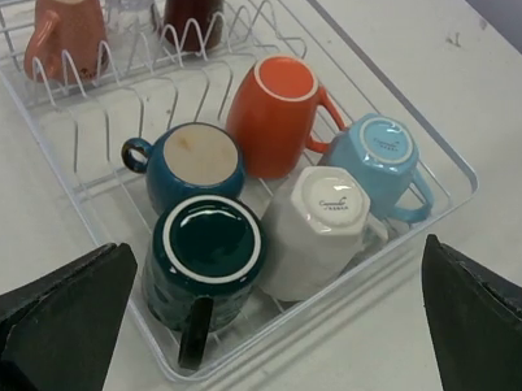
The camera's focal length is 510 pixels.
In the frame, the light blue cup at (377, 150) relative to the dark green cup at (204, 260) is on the right.
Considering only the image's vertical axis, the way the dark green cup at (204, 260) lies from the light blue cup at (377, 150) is down.
